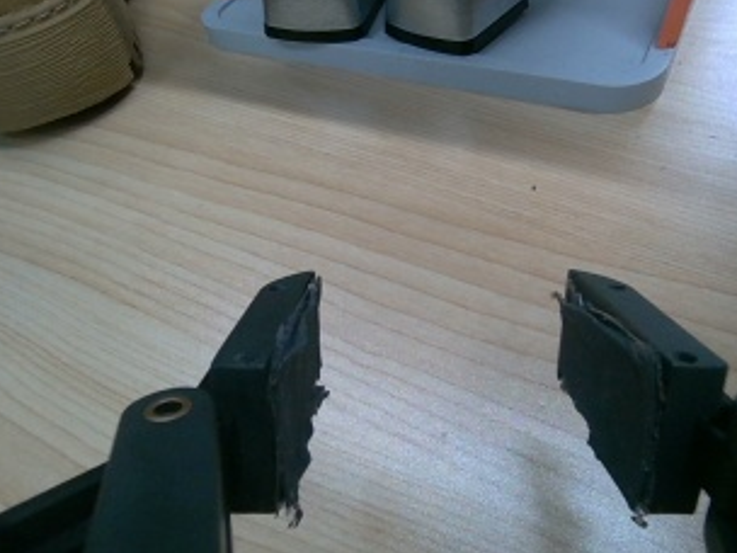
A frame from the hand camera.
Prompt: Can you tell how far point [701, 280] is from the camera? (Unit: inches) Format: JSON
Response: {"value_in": 6.0}

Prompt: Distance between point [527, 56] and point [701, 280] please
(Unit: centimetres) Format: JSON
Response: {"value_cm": 12.0}

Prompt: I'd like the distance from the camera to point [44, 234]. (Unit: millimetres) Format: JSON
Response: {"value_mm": 224}

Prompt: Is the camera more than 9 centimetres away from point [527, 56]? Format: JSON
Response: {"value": true}

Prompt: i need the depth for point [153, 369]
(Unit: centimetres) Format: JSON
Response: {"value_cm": 17.2}

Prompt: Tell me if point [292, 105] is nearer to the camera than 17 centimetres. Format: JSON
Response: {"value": false}

